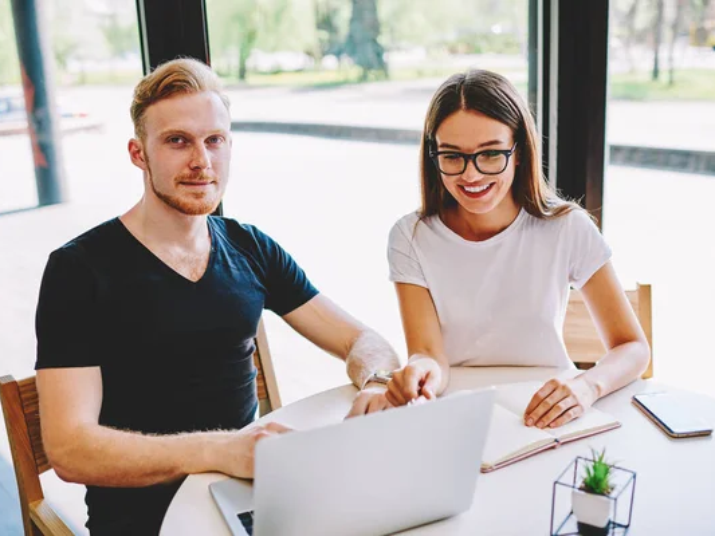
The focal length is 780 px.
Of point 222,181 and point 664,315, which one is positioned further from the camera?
point 664,315

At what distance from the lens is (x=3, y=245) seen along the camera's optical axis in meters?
2.45

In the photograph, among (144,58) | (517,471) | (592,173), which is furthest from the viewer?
(592,173)

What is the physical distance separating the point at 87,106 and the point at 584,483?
1.94 m

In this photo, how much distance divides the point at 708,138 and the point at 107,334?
2.19m

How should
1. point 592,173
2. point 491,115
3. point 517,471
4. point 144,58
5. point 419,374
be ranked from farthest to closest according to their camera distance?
point 592,173 → point 144,58 → point 491,115 → point 419,374 → point 517,471

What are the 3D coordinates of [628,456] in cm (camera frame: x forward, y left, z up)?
(131, -45, -31)

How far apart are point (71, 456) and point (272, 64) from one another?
1597 millimetres

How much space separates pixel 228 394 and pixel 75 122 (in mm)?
1176

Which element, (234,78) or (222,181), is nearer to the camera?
(222,181)

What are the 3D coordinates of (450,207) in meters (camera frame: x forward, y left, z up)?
(1.98, -0.23, 0.15)

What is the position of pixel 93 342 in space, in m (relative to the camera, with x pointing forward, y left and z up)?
(1.49, 0.51, -0.14)

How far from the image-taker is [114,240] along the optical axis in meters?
1.58

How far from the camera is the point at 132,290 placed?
155 cm

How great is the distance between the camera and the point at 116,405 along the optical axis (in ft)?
5.12

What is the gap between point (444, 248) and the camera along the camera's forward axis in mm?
1908

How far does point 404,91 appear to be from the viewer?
2862mm

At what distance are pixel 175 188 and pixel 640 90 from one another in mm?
1836

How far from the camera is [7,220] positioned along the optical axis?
2.44 meters

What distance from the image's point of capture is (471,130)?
177cm

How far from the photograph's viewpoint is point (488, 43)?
9.49ft

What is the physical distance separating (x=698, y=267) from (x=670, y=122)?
614 millimetres
